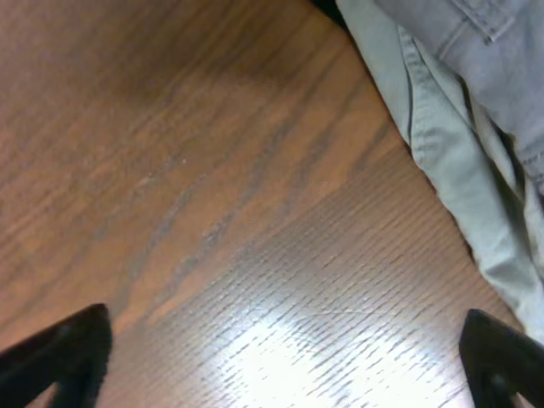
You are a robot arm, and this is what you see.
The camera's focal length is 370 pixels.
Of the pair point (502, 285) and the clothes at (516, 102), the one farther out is point (502, 285).
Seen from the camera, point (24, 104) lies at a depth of 7.8 inches.
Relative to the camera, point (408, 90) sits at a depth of 7.0 inches.
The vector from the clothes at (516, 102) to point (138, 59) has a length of 6.9 inches.
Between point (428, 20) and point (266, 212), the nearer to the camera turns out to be point (428, 20).
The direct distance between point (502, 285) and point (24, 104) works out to 10.7 inches.
